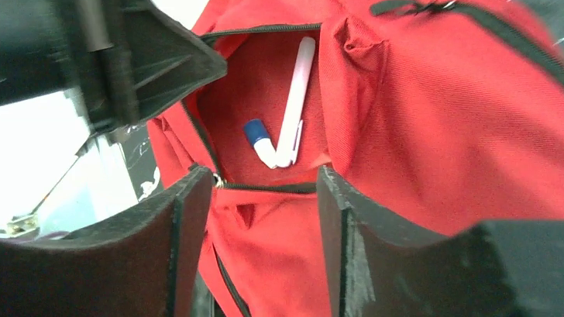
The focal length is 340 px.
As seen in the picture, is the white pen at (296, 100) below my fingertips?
no

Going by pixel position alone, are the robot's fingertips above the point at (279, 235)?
yes

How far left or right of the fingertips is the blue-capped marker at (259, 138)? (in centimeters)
1.1 cm left

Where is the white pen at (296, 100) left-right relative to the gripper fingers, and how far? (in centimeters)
2.4 cm right

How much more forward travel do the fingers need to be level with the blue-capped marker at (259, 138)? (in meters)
0.122 m

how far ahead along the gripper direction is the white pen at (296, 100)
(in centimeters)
13.4 cm

